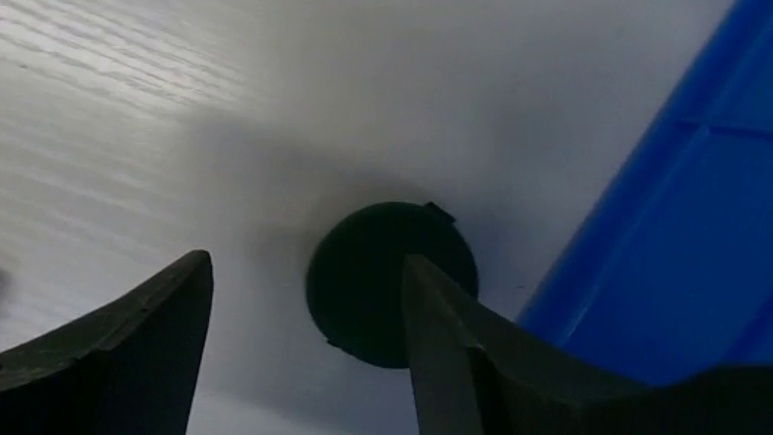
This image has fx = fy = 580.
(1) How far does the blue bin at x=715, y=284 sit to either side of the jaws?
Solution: 9.7 centimeters to the right
